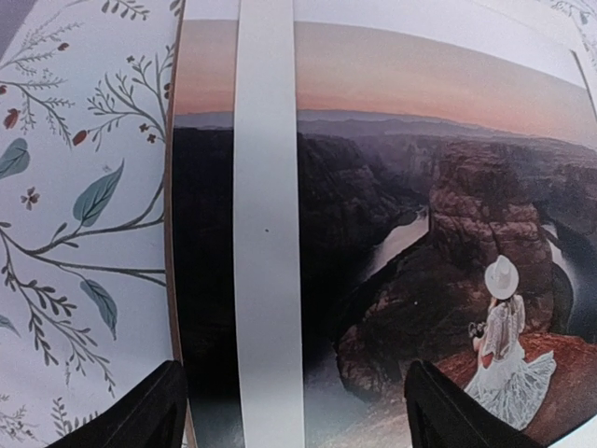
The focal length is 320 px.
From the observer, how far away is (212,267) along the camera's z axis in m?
0.118

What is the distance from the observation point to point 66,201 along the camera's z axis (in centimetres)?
11.6

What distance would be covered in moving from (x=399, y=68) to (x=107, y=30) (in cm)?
15.4

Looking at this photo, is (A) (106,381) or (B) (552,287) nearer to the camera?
(A) (106,381)

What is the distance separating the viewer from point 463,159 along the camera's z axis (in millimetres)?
140

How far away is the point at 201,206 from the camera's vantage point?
12.1 centimetres

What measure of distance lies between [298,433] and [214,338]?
0.183 feet

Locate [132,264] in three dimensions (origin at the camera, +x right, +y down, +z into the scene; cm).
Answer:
(-6.6, 1.8, 11.7)

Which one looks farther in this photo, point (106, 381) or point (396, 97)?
point (396, 97)

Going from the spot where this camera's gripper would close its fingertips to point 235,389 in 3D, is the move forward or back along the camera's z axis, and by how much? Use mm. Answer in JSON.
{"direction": "forward", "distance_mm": 19}

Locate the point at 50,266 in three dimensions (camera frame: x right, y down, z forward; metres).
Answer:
(-0.109, 0.021, 0.111)

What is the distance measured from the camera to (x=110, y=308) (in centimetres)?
11.3

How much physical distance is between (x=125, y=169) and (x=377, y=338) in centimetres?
12.8

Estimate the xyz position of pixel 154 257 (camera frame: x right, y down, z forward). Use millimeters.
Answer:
(-57, 15, 119)

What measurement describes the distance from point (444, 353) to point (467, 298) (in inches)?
1.10

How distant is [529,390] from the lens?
13.2 centimetres

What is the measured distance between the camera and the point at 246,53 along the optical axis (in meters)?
0.132

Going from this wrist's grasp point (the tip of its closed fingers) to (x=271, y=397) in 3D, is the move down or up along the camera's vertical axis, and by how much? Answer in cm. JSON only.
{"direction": "down", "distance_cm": 2.0}

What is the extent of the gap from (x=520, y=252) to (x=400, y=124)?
0.094 meters

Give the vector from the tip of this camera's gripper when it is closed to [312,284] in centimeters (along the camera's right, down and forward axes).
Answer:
(0.6, -2.7, 2.9)

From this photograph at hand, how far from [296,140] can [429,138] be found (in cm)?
6.4

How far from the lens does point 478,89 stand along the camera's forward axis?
0.489 ft

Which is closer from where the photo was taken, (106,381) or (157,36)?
(106,381)

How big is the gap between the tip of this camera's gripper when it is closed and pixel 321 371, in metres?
0.029

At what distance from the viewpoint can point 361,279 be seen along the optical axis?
126 mm
